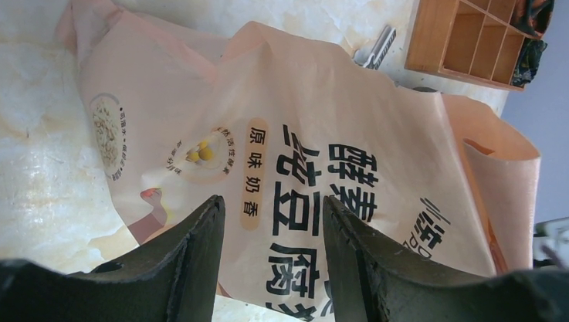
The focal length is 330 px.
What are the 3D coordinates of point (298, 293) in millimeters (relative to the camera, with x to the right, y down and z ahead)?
(7, 68, 170)

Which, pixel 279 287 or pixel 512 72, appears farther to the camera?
pixel 512 72

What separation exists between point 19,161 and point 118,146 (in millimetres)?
89

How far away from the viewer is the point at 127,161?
0.599 ft

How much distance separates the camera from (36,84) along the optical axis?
0.686ft

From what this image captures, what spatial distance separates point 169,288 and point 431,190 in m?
0.125

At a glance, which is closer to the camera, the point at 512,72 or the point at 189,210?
the point at 189,210

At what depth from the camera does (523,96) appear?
0.776 meters

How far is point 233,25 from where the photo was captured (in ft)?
0.931

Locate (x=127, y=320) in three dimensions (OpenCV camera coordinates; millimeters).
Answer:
(-26, 26, 53)

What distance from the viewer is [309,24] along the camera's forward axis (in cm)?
33.5

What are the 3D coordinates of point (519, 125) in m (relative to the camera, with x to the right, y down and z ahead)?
(0.544, -0.082, 0.783)

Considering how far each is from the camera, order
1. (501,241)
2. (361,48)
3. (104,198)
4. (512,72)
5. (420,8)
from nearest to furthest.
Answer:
(501,241), (104,198), (361,48), (420,8), (512,72)

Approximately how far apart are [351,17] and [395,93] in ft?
0.827

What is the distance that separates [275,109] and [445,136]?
78 mm

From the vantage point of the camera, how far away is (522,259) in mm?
139

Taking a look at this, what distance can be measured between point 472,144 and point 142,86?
164mm

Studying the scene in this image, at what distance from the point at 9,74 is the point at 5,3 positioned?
0.134ft

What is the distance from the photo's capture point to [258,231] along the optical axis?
6.63 inches

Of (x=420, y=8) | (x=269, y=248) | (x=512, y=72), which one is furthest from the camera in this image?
(x=512, y=72)

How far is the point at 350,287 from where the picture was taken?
9.7 cm

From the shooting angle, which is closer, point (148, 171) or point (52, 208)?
point (148, 171)

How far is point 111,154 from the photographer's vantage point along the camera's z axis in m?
0.191
